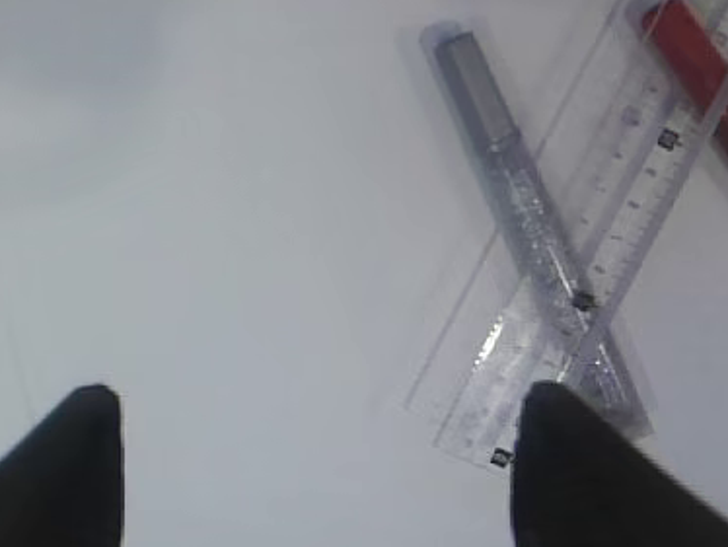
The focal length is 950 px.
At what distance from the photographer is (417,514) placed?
293mm

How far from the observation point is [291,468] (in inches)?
11.14

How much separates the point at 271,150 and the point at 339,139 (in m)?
0.02

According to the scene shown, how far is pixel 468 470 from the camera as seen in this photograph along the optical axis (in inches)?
11.53

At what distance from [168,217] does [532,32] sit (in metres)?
0.11

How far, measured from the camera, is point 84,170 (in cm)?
25.3

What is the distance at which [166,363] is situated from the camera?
0.883ft

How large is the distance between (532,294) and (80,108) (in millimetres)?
137

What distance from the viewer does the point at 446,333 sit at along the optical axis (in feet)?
0.92

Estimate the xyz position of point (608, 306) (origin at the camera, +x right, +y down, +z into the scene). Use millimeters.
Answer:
(70, 9, 283)

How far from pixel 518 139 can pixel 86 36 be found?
0.395 feet

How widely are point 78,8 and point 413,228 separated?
0.11 meters

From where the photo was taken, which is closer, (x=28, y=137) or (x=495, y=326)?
(x=28, y=137)

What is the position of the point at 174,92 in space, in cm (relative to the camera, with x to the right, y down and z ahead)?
(-5.1, -4.9, 25.2)

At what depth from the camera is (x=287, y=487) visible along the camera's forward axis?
11.18 inches

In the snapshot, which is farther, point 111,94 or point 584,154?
point 584,154

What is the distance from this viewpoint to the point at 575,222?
0.28 meters

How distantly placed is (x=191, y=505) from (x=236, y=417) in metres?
0.03

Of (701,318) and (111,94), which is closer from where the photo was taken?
(111,94)

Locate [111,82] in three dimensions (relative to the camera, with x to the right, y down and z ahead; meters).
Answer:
(-0.067, -0.051, 0.249)

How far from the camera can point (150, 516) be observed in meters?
0.28
